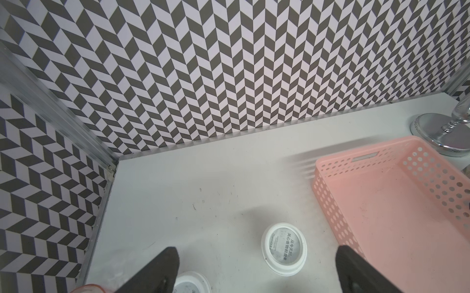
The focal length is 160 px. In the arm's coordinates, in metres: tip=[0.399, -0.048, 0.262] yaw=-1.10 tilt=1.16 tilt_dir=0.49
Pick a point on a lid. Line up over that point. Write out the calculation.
Lid: pixel (191, 282)
Spot straight below the gripper: (251, 283)
Gap right in the picture ≈ -0.083 m
Gap up in the picture ≈ -0.004 m
Picture right, in the arm's axes = (cos(yaw), sin(yaw)) = (cos(-1.10), sin(-1.10)) = (0.454, -0.891)
Picture up, in the arm's axes = (-sin(yaw), cos(yaw)) = (0.891, 0.454)
Move = gap right × picture right + gap up × picture up = -0.083 × (0.454, -0.891) + (-0.004) × (0.891, 0.454) = (-0.041, 0.072) m
Target = tip + move = (0.399, -0.048) + (-0.041, 0.072) = (0.358, 0.024) m
Length of the move = √((-0.041)² + 0.072²) = 0.083 m
Lined up before the move (within 0.02 m)? 0.083 ≥ 0.02, so no
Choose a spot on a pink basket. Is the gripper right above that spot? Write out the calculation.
Pink basket: pixel (392, 194)
Spot straight below the gripper: (251, 283)
Gap right in the picture ≈ 0.327 m
Gap up in the picture ≈ 0.157 m
Picture right, in the arm's axes = (cos(yaw), sin(yaw)) = (cos(-1.10), sin(-1.10)) = (0.454, -0.891)
Picture up, in the arm's axes = (-sin(yaw), cos(yaw)) = (0.891, 0.454)
Move = gap right × picture right + gap up × picture up = 0.327 × (0.454, -0.891) + 0.157 × (0.891, 0.454) = (0.288, -0.220) m
Target = tip + move = (0.399, -0.048) + (0.288, -0.220) = (0.687, -0.268) m
Length of the move = √(0.288² + (-0.220)²) = 0.362 m
Lined up (within 0.02 m)? 0.362 ≥ 0.02, so no
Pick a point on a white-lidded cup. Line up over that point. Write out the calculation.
White-lidded cup: pixel (283, 240)
Spot straight below the gripper: (251, 283)
Gap right in the picture ≈ 0.052 m
Gap up in the picture ≈ 0.049 m
Picture right, in the arm's axes = (cos(yaw), sin(yaw)) = (cos(-1.10), sin(-1.10)) = (0.454, -0.891)
Picture up, in the arm's axes = (-sin(yaw), cos(yaw)) = (0.891, 0.454)
Move = gap right × picture right + gap up × picture up = 0.052 × (0.454, -0.891) + 0.049 × (0.891, 0.454) = (0.067, -0.024) m
Target = tip + move = (0.399, -0.048) + (0.067, -0.024) = (0.466, -0.072) m
Length of the move = √(0.067² + (-0.024)²) = 0.071 m
Lined up before the move (within 0.02 m)? 0.071 ≥ 0.02, so no
